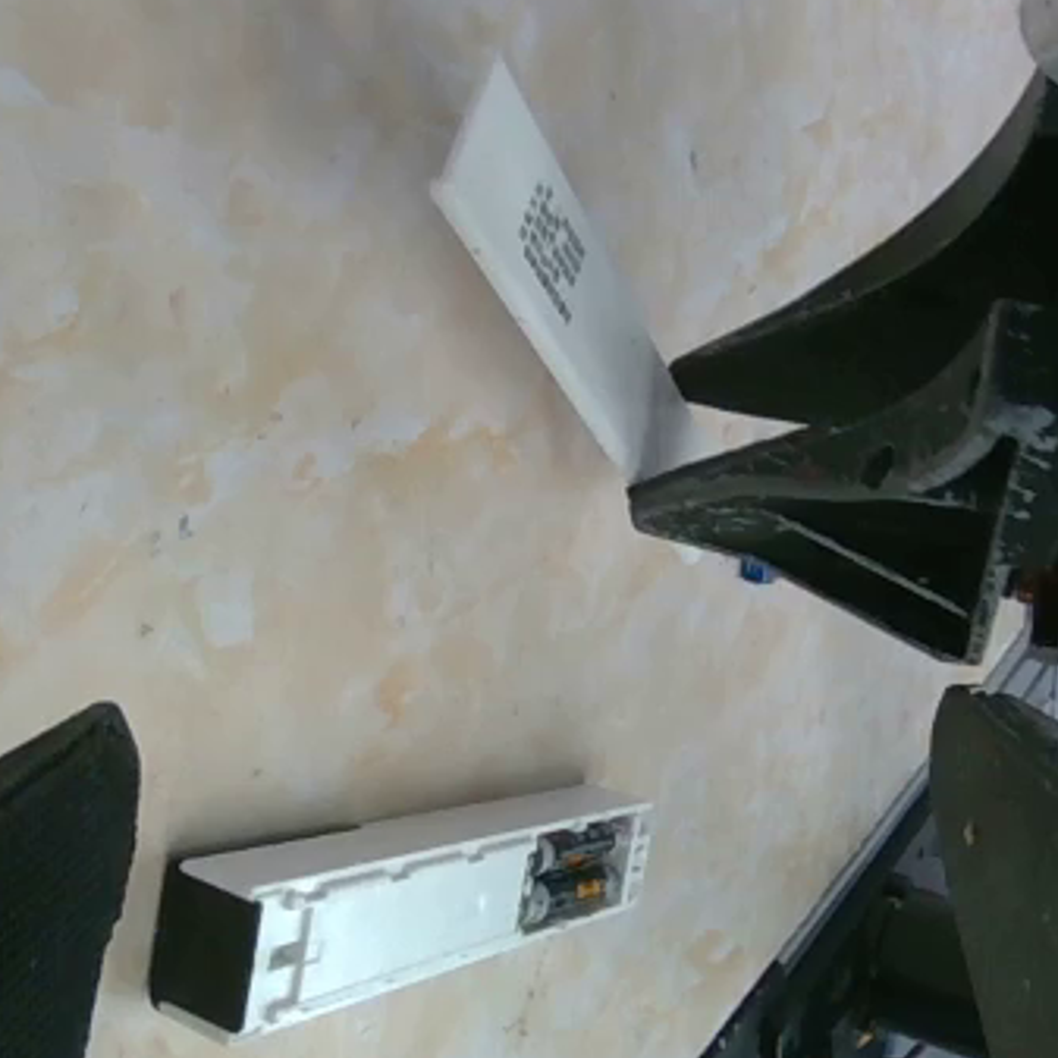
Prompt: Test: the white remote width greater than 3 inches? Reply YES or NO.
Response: NO

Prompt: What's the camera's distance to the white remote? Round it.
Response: 11 inches

